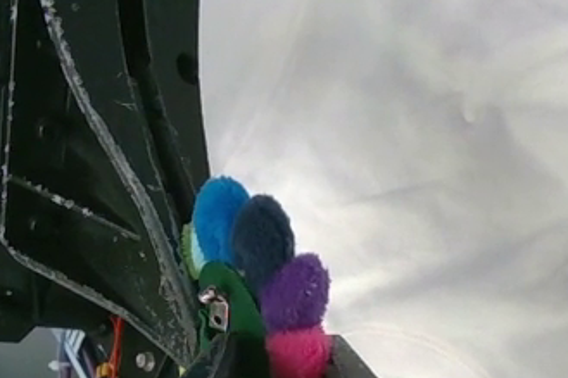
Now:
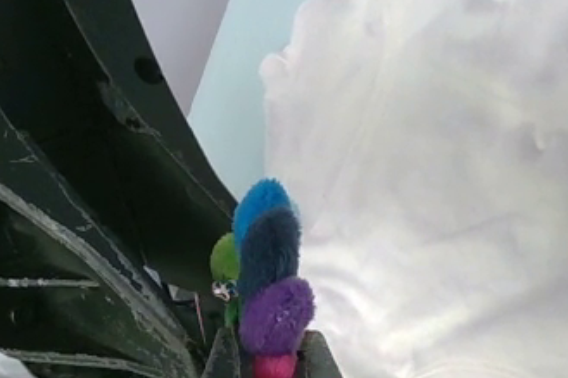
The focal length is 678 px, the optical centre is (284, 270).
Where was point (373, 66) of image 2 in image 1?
[294, 5]
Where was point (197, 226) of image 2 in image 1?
moved
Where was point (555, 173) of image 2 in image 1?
[482, 149]
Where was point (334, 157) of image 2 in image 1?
[247, 98]
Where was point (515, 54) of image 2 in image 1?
[448, 17]
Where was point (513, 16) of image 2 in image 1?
out of view
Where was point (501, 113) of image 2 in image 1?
[430, 78]
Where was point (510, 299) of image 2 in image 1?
[430, 269]
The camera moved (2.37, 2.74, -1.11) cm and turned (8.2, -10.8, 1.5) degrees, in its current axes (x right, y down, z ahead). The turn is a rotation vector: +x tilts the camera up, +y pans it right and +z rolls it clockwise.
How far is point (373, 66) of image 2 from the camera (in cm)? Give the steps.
Same point in image 1: (294, 5)
Lens distortion: small
Corrected for the turn = (294, 5) rotated by (-8.2, 10.8, -1.5) degrees = (415, 106)
Parallax in x = 415 - 373 = 42 px
Pixels from centre = 415 - 284 = 131 px
Depth = (focal length * move right - pixels from centre * move ahead) / parallax = (678 * 2.37 - 131 * (-1.11)) / 42 = (1606.86 - (-145.41)) / 42 = 1752.27 / 42 = 41.7 cm
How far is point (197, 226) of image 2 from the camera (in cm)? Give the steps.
Same point in image 1: it moved, so can't triangulate
Estimated depth ~ 18.3 cm
